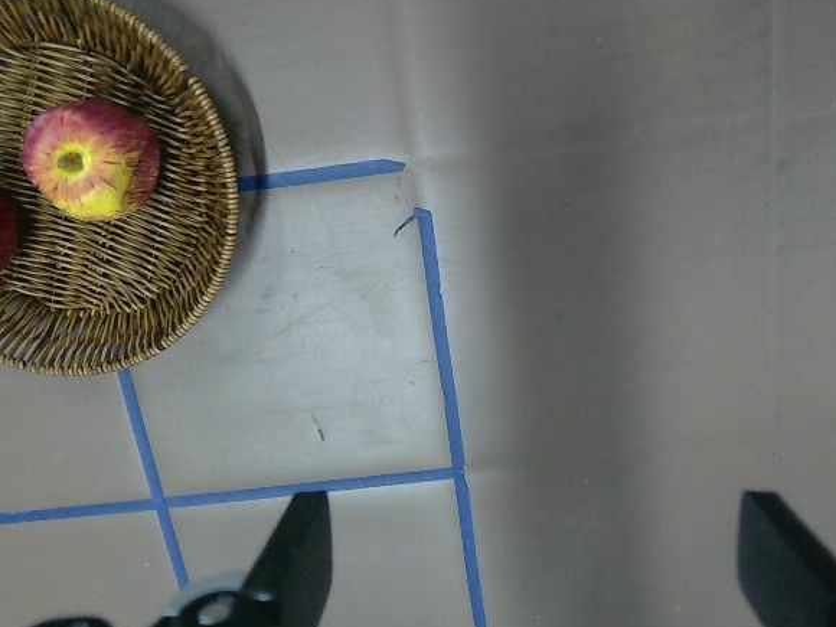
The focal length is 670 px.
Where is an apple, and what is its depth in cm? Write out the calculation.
Location: (91, 153)
Edges: (90, 100), (90, 219)
Apparent size = 219 − 100 = 119 px
Physical size ≈ 6.9 cm
Distance = focal length × physical size ÷ apparent size = 670 × 6.9 ÷ 119 = 38.8 cm
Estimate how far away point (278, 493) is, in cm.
52.1
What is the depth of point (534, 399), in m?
0.497
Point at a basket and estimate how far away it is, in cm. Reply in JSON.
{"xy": [97, 294], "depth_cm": 47.0}
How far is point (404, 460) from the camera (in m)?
0.511
